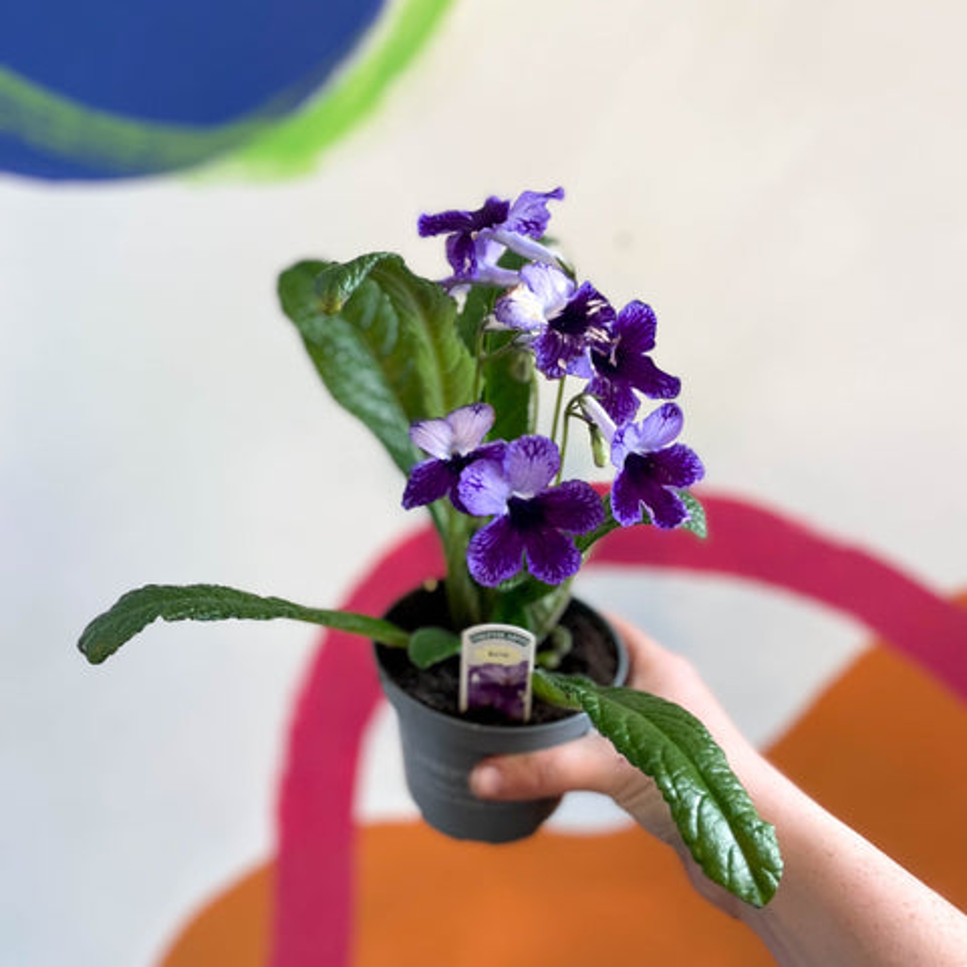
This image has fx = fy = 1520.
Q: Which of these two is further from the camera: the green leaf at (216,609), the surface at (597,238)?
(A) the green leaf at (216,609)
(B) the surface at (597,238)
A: (B) the surface at (597,238)
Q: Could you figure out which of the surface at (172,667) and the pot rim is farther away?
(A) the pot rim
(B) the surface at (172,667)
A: (B) the surface at (172,667)
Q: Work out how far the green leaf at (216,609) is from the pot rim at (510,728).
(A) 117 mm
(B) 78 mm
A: (A) 117 mm
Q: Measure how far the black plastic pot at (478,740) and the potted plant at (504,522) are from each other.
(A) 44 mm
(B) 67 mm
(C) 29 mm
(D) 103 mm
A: (D) 103 mm
